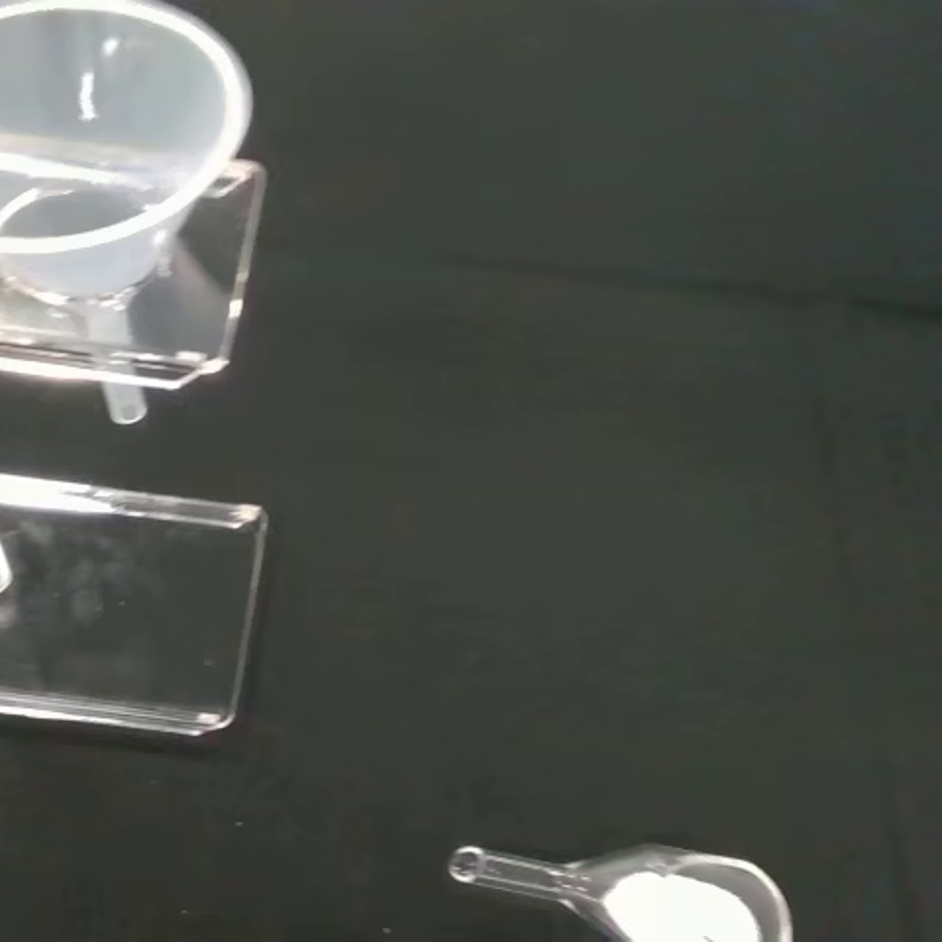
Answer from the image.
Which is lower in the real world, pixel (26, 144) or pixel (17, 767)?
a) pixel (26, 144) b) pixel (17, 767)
b) pixel (17, 767)
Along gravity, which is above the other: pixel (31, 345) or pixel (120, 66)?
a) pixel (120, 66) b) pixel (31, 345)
a) pixel (120, 66)
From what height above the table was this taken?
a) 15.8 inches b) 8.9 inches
a) 15.8 inches
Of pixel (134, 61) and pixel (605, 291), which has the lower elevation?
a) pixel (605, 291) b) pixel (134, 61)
a) pixel (605, 291)
